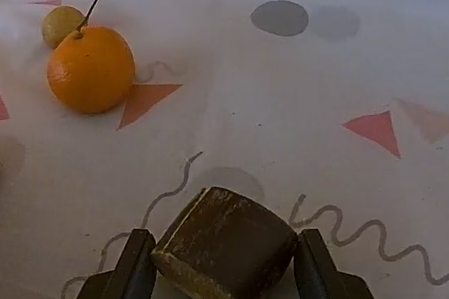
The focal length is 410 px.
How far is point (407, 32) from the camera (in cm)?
19.3
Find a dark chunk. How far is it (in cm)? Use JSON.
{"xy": [227, 265], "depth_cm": 9.8}
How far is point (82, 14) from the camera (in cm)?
21.1
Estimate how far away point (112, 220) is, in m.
0.142
